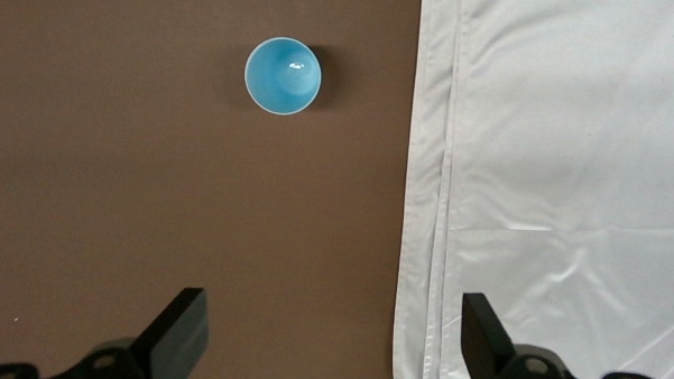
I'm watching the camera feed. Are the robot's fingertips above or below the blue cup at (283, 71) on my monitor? below
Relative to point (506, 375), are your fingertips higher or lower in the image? higher
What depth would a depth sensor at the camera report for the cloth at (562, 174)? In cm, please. 52.4 cm
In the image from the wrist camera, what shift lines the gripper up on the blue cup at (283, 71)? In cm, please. left by 8.3 cm / up by 12.2 cm
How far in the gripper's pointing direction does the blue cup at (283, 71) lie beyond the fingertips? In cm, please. 35.7 cm
